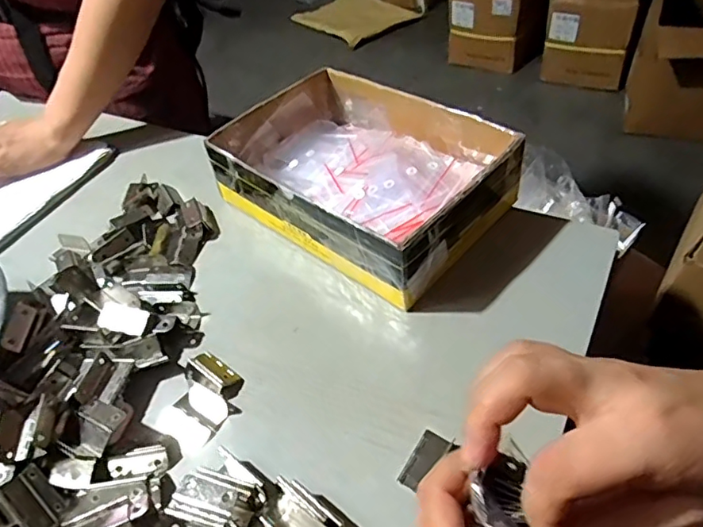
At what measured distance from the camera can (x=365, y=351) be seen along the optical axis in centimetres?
42.4

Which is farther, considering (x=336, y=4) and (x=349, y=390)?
(x=336, y=4)

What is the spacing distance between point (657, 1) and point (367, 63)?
1026mm

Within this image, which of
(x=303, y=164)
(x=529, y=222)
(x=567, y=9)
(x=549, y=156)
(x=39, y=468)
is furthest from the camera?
(x=567, y=9)

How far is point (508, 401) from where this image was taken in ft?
0.71

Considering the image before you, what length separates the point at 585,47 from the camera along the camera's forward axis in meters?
1.94

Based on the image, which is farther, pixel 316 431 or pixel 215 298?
pixel 215 298

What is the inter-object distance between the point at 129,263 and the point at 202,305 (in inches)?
3.85

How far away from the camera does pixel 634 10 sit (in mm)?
1772

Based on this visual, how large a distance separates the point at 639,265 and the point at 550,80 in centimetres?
128.7

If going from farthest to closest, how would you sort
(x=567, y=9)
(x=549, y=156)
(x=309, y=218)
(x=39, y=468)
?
(x=567, y=9) → (x=549, y=156) → (x=309, y=218) → (x=39, y=468)

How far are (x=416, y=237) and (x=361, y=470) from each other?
0.548ft

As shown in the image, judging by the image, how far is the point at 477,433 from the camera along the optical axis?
0.22 metres

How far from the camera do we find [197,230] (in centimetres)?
52.9

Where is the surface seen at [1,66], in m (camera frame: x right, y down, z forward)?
(-0.462, -0.261, 0.718)

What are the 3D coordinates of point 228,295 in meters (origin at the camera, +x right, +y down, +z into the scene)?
(-0.108, 0.028, 0.479)

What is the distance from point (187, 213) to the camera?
21.19 inches

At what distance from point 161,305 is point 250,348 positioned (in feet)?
0.30

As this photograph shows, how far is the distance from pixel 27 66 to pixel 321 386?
607 millimetres

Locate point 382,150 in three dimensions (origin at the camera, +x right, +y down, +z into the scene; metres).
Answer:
(0.030, -0.111, 0.533)

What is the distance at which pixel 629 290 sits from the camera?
3.133 ft

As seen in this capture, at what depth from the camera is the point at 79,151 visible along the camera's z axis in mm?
647

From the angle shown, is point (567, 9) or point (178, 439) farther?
point (567, 9)
